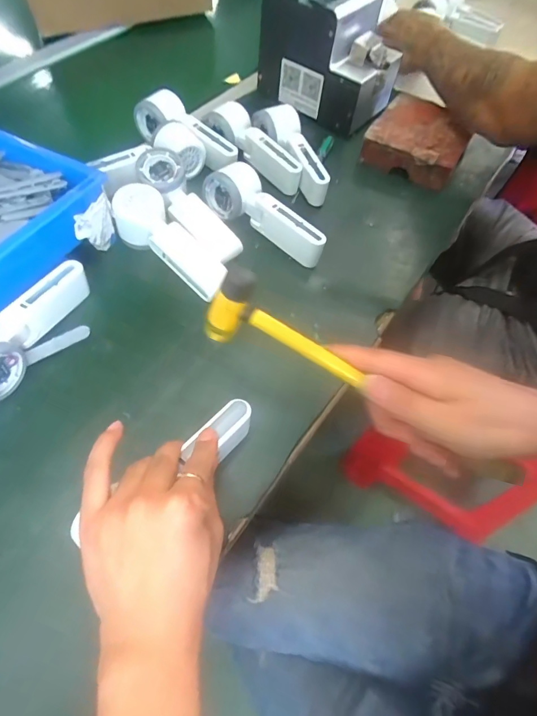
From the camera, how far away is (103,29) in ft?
2.84

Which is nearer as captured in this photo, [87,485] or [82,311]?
[87,485]

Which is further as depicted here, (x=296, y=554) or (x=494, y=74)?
(x=494, y=74)

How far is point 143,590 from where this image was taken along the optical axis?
240 mm

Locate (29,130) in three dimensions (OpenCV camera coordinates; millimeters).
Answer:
(-583, -555, 1006)

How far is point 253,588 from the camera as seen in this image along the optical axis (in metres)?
0.41

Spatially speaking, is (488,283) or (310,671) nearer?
(310,671)

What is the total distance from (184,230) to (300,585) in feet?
1.33

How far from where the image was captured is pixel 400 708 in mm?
381

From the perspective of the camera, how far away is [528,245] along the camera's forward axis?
67.3cm

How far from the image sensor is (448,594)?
0.40 metres

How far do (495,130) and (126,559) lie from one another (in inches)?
24.20

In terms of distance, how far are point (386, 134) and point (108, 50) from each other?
66.6 cm

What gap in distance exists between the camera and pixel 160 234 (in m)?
0.47

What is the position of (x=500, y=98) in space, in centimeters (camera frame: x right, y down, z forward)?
(28.1, -31.5, 52.2)

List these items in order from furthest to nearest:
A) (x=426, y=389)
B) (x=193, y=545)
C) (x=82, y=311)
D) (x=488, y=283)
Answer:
(x=488, y=283) → (x=82, y=311) → (x=426, y=389) → (x=193, y=545)

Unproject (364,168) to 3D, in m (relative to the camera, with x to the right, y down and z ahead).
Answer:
(0.142, -0.281, 0.629)

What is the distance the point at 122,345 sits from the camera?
429 millimetres

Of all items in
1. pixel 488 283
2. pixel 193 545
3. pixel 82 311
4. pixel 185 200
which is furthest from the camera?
pixel 488 283

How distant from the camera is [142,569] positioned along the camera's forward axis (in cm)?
24.3

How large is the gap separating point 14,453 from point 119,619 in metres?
0.21

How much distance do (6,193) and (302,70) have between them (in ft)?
1.52

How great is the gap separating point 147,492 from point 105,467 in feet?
0.12
